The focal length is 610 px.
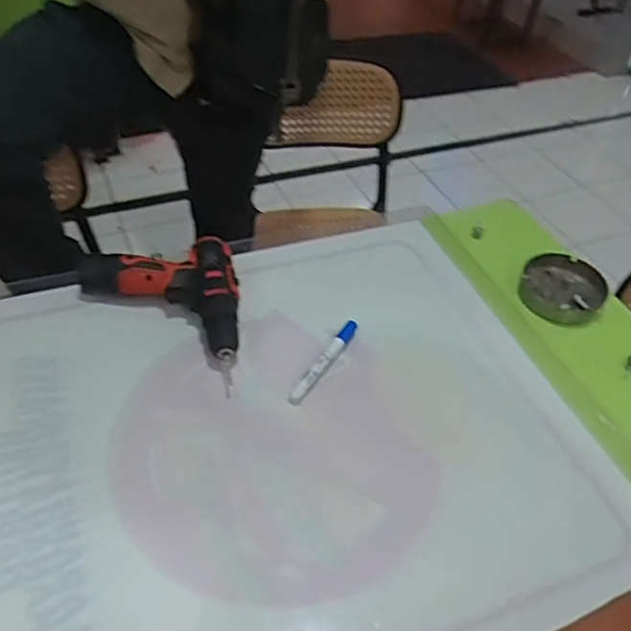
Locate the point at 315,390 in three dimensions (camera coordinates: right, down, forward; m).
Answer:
(0.001, 0.088, 0.710)

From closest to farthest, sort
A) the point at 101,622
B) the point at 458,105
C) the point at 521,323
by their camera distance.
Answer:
the point at 101,622 → the point at 521,323 → the point at 458,105

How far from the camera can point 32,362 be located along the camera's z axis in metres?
0.722

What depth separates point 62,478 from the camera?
627mm

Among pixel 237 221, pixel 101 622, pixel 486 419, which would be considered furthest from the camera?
pixel 237 221

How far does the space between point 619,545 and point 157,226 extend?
1.640m

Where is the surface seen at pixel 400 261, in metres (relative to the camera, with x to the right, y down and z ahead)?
(0.124, -0.079, 0.892)

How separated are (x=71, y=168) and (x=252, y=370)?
609 mm

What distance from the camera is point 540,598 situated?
0.574m

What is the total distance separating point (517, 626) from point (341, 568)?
168 millimetres

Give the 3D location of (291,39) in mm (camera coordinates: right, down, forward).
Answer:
(-37, -417, 923)

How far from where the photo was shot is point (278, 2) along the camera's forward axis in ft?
2.896

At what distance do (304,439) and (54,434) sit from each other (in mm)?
271

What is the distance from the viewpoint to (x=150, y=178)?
2.225m

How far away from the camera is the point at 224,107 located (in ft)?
3.258

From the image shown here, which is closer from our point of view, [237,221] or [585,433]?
[585,433]

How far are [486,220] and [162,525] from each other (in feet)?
2.093

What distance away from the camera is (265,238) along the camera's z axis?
4.779 ft

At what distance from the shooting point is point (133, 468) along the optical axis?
0.641m

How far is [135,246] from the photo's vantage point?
6.097ft

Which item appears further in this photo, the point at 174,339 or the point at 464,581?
the point at 174,339

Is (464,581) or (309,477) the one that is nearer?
(464,581)

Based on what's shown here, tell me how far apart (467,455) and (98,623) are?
404 mm
